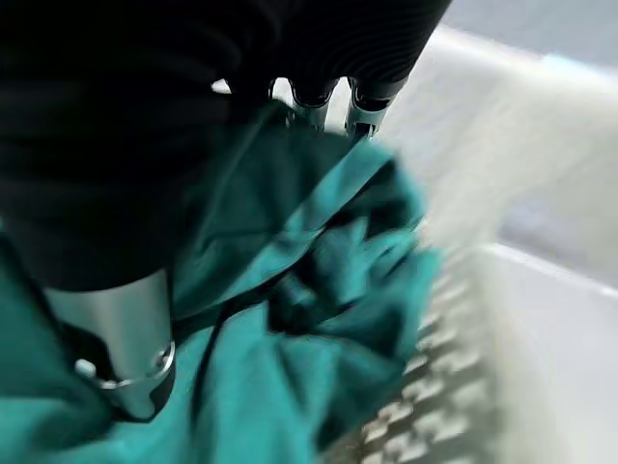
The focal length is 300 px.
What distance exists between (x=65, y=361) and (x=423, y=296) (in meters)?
0.100

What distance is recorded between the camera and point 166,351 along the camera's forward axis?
0.210ft

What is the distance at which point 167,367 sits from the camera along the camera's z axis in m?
0.065

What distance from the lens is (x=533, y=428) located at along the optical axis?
0.173 meters

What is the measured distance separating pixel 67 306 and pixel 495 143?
8.67 inches

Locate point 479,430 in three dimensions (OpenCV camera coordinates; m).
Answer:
(0.092, 0.092, 0.152)

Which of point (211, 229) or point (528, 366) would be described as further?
point (528, 366)

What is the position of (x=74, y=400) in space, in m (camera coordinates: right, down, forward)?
(-0.044, 0.031, 0.061)

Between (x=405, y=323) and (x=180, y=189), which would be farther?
(x=405, y=323)

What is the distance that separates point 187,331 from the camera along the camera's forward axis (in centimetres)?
9.6

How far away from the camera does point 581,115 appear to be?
7.54 inches

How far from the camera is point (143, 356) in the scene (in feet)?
0.194

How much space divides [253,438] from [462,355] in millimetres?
137

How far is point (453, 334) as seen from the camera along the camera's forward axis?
18.6 cm

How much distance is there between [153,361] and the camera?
61 millimetres

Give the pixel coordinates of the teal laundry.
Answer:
[319, 291]

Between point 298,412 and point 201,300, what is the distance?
49mm

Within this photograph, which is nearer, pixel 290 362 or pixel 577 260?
pixel 290 362
